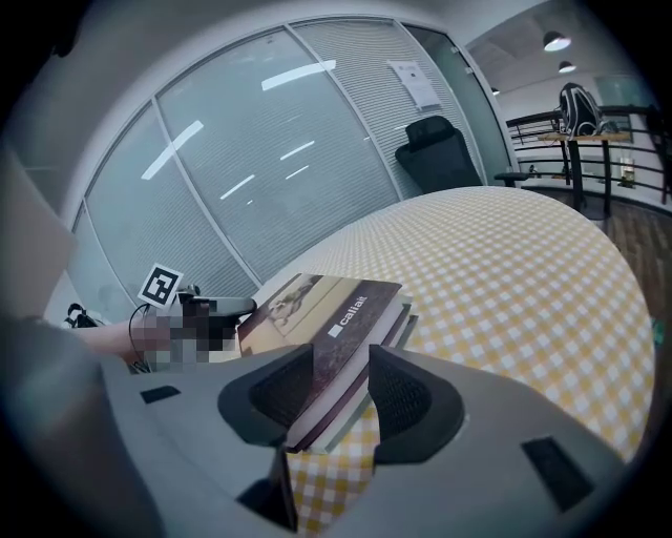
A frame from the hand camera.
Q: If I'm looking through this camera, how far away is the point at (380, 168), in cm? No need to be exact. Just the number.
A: 90
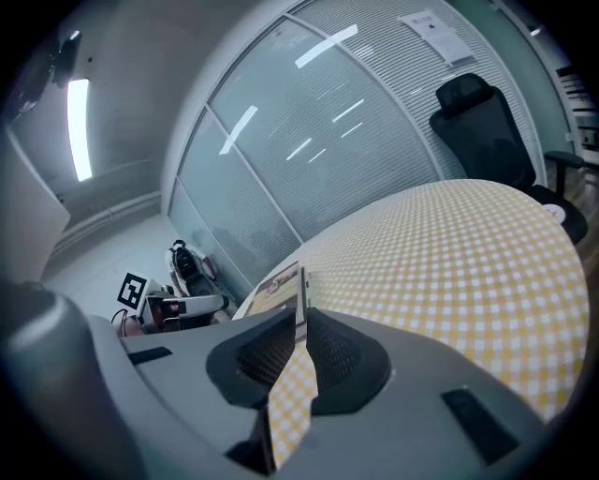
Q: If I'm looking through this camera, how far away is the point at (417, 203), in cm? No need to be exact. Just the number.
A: 38
